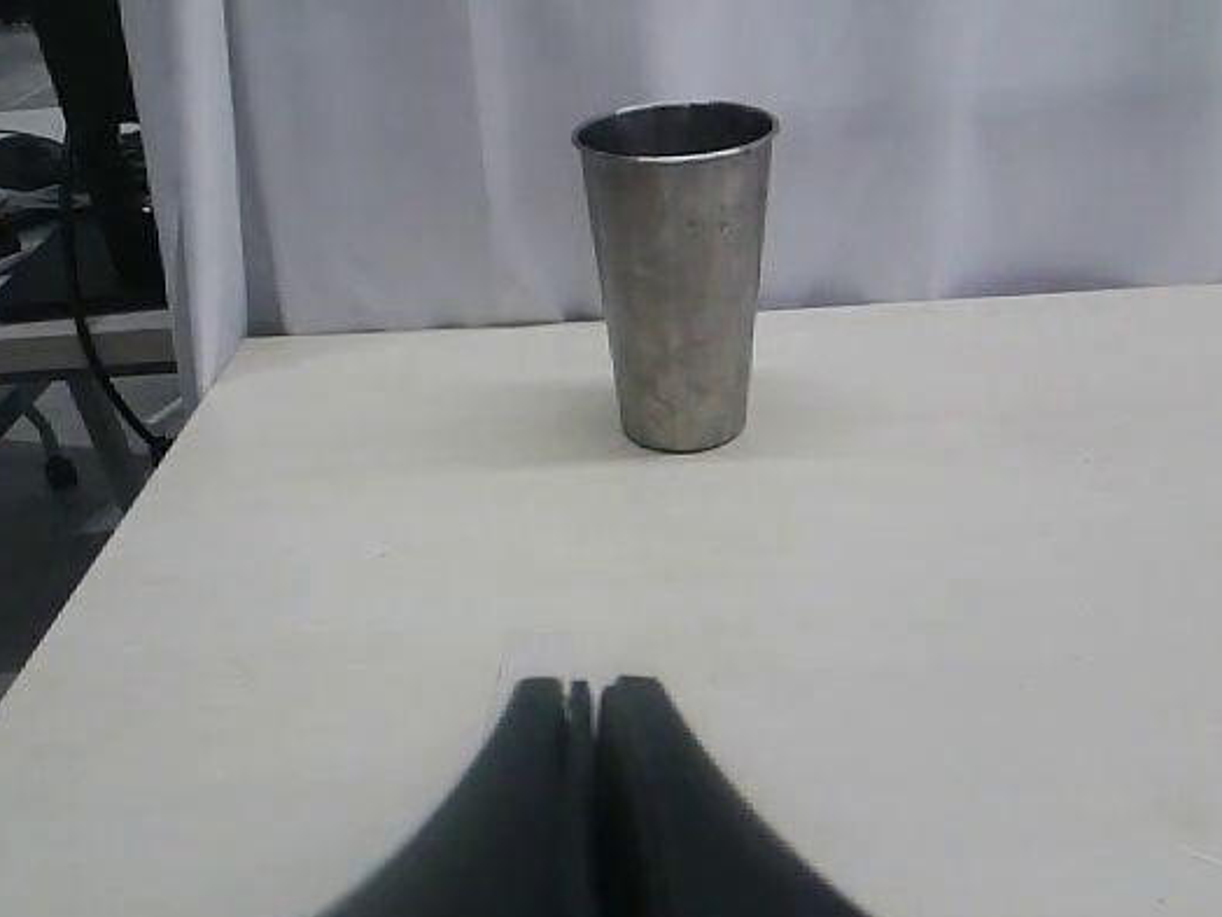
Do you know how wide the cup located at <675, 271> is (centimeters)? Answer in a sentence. A grasp on the cup located at <675, 271> requires a jaw opening of about 7 centimeters.
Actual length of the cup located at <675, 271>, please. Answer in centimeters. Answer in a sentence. In real life, the cup located at <675, 271> is about 17 centimeters long.
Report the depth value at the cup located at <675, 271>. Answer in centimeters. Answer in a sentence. The camera is separated from the cup located at <675, 271> by 50 centimeters.
